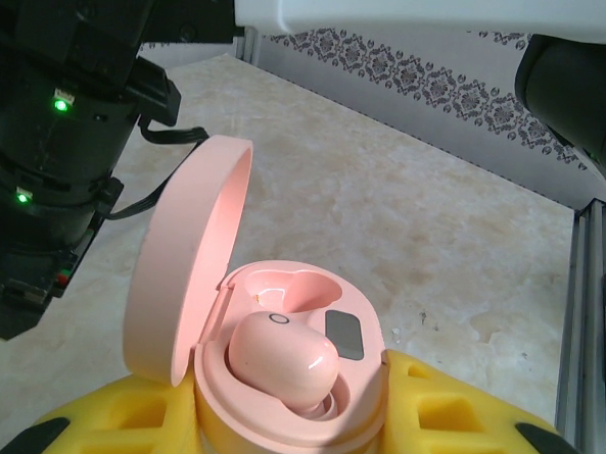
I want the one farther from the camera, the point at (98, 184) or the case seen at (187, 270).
point at (98, 184)
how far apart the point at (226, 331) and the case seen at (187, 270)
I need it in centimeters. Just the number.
2.5
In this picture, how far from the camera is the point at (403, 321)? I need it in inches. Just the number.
15.2
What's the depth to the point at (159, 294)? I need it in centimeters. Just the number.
6.2
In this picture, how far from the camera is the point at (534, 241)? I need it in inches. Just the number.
21.4
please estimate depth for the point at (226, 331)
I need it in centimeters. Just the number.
8.2
